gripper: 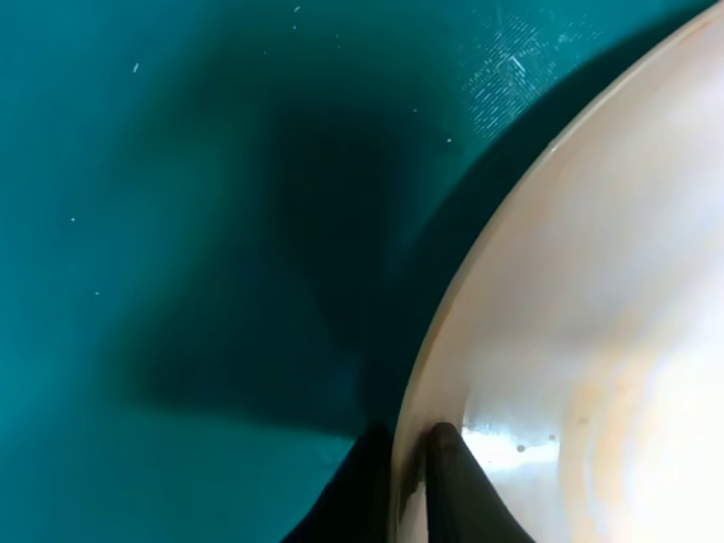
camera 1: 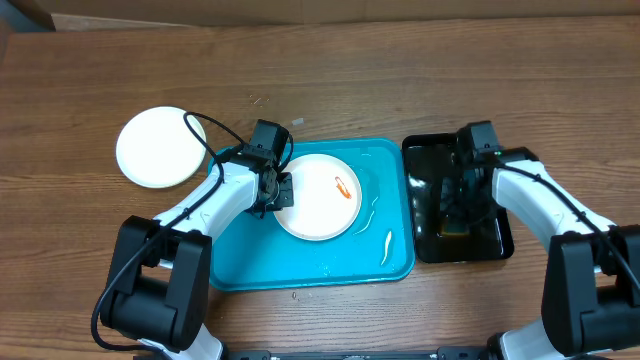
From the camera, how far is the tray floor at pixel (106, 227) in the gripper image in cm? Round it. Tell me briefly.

Roughly 9 centimeters from the viewpoint.

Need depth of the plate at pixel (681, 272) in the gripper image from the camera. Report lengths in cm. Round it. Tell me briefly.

That's 8 centimeters.

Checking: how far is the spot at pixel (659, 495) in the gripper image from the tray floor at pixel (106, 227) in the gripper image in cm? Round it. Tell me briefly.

Approximately 12 centimeters.

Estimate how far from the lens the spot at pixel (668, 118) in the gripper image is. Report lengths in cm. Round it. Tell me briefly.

It's about 8 centimeters away.

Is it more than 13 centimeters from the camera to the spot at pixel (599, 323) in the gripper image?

no

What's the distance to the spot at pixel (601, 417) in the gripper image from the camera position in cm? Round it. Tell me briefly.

9 centimeters from the camera.

